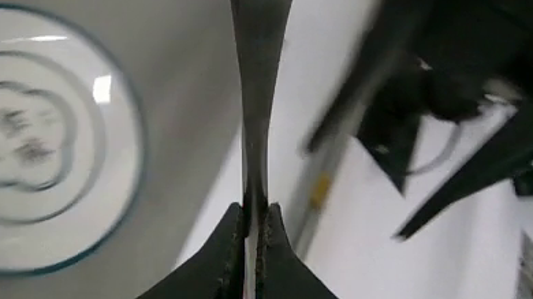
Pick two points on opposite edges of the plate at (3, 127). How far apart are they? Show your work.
True span ≈ 17.4 cm
Edge pixels: (2, 6), (2, 272)
Apparent span = 272 - 6 = 266 px
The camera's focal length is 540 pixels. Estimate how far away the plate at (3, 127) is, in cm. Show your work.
Distance = focal length × true span / apparent span = 540 × 17.4 / 266 = 35.3 cm
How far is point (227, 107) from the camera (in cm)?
49.9
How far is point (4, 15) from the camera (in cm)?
35.6
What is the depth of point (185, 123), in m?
0.46
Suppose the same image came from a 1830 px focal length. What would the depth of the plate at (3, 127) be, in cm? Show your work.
Distance = focal length × true span / apparent span = 1830 × 17.4 / 266 = 119.7 cm
